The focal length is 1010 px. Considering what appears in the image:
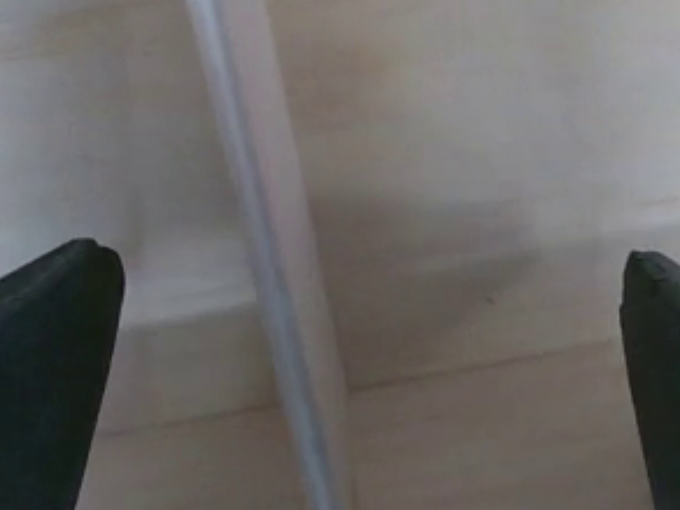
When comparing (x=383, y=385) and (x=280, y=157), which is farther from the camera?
(x=383, y=385)

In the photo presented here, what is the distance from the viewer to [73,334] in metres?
0.134

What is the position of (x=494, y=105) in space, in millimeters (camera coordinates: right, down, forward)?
(24, -23, 152)

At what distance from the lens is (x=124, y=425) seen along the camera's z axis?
177 mm

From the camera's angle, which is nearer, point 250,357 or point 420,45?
point 420,45

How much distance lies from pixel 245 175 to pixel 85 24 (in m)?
0.048

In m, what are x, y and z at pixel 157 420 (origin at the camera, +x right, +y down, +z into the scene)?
(-0.031, 0.028, 0.177)

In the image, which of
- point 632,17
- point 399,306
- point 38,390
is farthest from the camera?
point 399,306

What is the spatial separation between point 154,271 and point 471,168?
0.053 m

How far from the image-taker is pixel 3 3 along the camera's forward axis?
0.144 meters

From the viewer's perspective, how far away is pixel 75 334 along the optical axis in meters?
0.135

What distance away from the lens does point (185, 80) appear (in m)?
0.150

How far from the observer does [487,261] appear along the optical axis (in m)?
0.165

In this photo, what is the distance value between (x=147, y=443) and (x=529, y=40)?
9.1 centimetres

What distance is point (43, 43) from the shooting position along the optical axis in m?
0.147

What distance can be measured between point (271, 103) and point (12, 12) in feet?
0.139

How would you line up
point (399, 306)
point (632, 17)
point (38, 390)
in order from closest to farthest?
point (38, 390) → point (632, 17) → point (399, 306)

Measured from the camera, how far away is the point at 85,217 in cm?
16.0

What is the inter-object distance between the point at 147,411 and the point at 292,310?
61 millimetres

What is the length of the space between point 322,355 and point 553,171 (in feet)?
0.153

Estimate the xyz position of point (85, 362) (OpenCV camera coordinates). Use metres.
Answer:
(-0.034, 0.014, 0.140)

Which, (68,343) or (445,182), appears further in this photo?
(445,182)

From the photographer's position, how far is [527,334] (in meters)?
0.171
